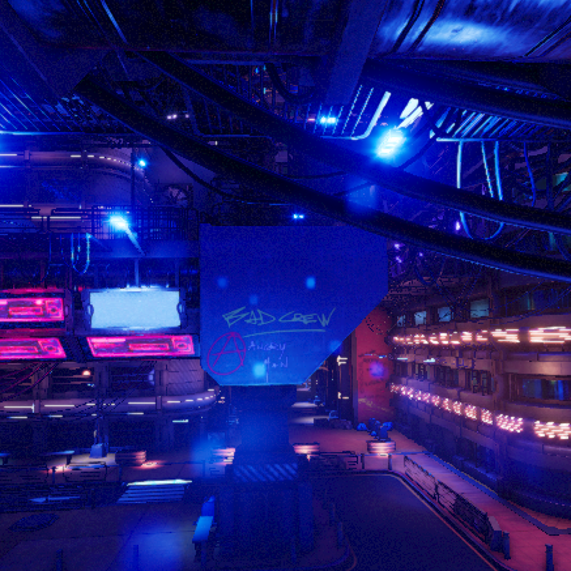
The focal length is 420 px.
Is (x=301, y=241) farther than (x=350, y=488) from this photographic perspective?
No

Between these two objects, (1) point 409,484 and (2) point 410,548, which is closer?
(2) point 410,548

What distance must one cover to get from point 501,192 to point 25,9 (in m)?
7.50

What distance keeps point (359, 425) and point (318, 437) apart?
5.08 metres

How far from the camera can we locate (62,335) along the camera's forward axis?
15699mm

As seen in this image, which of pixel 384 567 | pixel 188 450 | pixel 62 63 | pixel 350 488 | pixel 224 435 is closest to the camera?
pixel 62 63

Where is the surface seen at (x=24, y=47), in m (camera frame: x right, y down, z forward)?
(-1.14, -1.02, 1.93)

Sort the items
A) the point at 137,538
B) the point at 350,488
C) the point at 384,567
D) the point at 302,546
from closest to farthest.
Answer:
the point at 384,567
the point at 302,546
the point at 137,538
the point at 350,488

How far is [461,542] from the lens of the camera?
58.2 ft

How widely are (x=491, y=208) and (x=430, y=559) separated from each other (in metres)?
18.6

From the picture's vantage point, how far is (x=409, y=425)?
38.6 m

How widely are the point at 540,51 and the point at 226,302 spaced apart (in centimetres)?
1431

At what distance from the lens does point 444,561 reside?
1626 centimetres

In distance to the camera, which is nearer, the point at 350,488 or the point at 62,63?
the point at 62,63

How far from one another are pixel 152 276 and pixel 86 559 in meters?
12.3

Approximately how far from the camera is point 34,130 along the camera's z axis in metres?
7.02

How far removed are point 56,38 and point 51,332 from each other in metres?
15.9

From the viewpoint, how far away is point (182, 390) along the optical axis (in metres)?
35.9

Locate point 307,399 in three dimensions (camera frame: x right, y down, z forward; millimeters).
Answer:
(3388, 17580, 62328)

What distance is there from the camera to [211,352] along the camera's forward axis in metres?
15.7

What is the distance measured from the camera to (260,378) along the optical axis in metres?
15.7

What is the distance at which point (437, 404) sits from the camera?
3035 centimetres

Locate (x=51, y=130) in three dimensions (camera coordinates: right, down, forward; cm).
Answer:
(-378, -247, 704)
